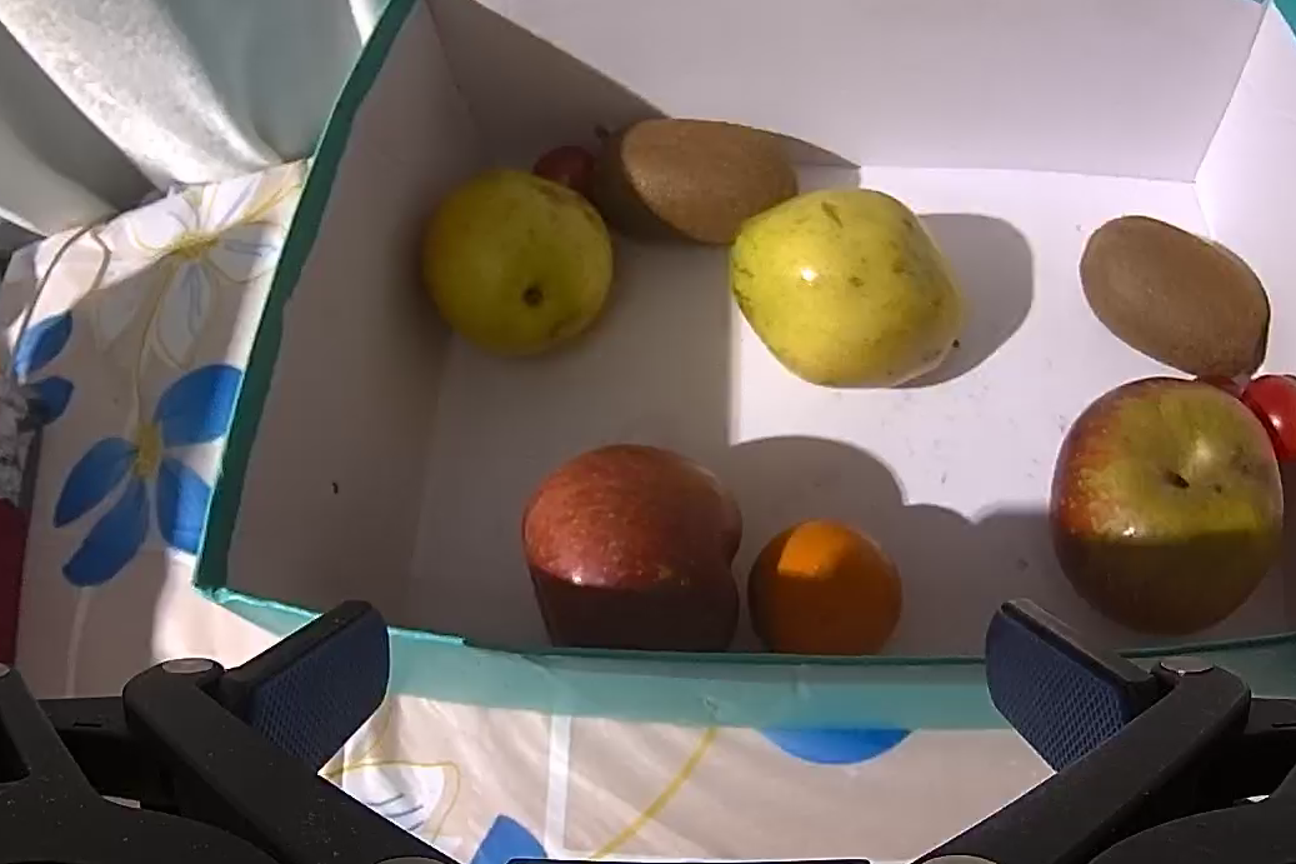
The image puts the red apple at (x=1164, y=497) at a depth of twenty-one centimetres.
The teal box lies at roughly twenty-nine centimetres from the camera.
The yellow pear at (x=851, y=294) is approximately six centimetres in width.
